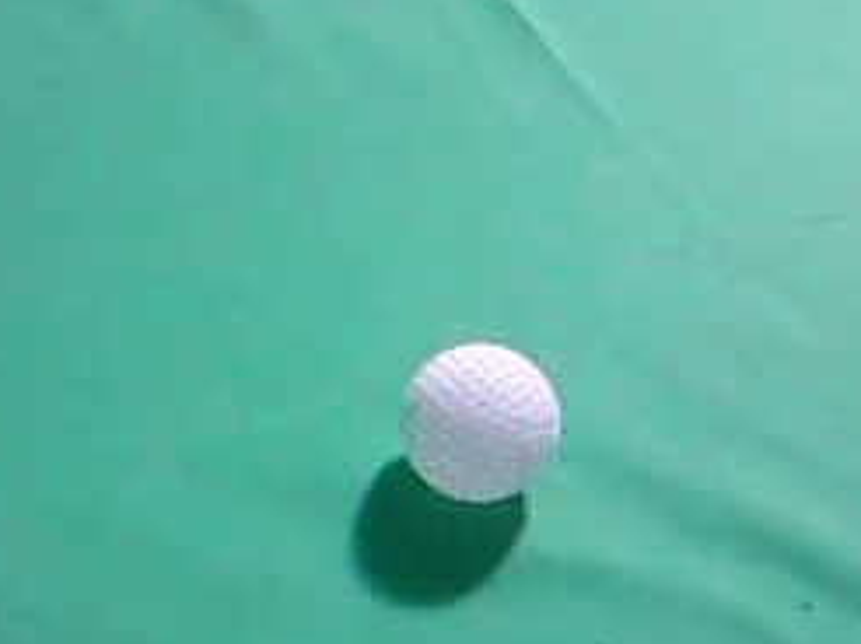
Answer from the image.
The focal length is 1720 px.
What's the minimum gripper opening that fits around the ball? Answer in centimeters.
3.8
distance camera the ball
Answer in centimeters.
41.6
